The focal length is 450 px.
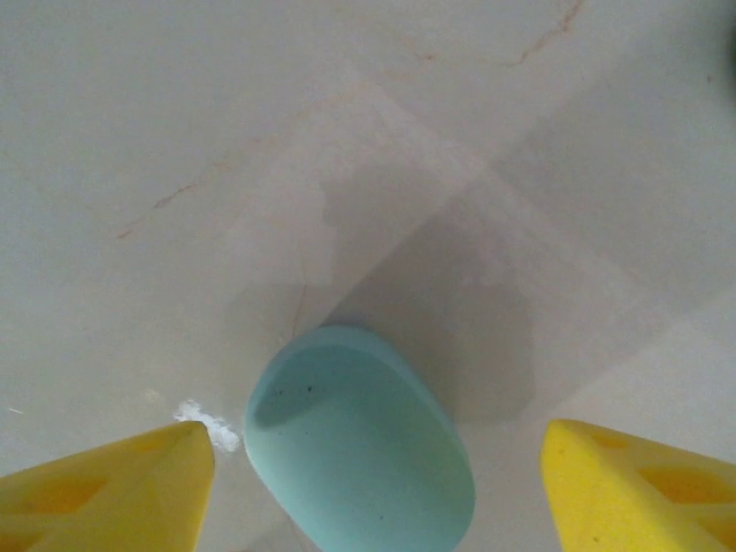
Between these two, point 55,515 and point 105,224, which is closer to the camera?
point 55,515

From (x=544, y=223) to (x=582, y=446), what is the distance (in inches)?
2.21

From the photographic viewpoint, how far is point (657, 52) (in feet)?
0.349

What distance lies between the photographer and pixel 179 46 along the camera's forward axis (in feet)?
0.356

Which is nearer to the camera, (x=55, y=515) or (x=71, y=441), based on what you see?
(x=55, y=515)

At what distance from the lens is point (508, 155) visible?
0.111 meters

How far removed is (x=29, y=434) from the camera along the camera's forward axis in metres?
0.123

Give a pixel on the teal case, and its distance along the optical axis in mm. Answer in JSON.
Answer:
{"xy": [355, 443], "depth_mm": 92}

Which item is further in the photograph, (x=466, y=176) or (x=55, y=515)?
(x=466, y=176)

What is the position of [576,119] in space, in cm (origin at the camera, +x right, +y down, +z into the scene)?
(5.0, -3.8, 10.9)

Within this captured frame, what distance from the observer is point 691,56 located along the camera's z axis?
0.106m

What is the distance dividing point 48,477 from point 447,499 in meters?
0.073

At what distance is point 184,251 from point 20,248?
0.043 m

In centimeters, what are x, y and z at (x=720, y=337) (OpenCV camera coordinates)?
(9.1, 1.7, 11.6)

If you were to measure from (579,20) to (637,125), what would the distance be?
0.095 ft

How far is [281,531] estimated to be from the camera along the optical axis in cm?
12.6

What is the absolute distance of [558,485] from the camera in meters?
0.085

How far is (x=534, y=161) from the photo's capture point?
0.111m
